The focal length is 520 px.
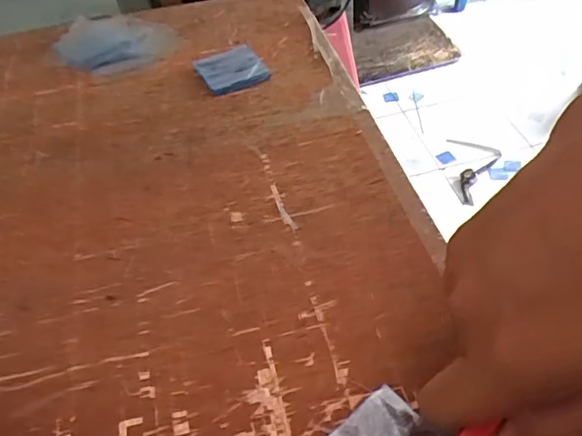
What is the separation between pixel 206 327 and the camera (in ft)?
0.853

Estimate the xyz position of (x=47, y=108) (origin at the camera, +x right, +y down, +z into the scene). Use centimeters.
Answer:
(-18.2, -8.2, 39.4)

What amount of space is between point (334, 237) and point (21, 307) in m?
0.169

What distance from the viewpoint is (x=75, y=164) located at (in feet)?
1.146

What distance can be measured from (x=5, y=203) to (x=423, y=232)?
25.5cm

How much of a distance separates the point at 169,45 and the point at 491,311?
367 mm

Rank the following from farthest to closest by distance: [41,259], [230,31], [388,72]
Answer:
[388,72]
[230,31]
[41,259]

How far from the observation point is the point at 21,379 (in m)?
0.247

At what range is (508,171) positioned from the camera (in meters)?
1.563

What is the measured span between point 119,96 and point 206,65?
70mm

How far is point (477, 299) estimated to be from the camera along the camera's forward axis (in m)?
0.177

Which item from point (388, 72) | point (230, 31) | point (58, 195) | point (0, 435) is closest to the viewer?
point (0, 435)

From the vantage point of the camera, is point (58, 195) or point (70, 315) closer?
point (70, 315)

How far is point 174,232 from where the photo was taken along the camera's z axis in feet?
0.992

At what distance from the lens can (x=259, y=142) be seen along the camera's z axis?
1.147 ft

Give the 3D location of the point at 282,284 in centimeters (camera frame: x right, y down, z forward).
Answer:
(-0.4, 3.5, 27.4)

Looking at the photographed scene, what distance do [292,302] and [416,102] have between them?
1.686 meters

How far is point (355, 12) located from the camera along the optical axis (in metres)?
2.054

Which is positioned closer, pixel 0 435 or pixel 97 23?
pixel 0 435

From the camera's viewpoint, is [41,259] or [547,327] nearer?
[547,327]

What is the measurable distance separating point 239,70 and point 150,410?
0.262m

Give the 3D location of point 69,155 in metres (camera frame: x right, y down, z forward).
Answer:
(-0.149, -0.042, 0.355)

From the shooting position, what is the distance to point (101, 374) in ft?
0.810
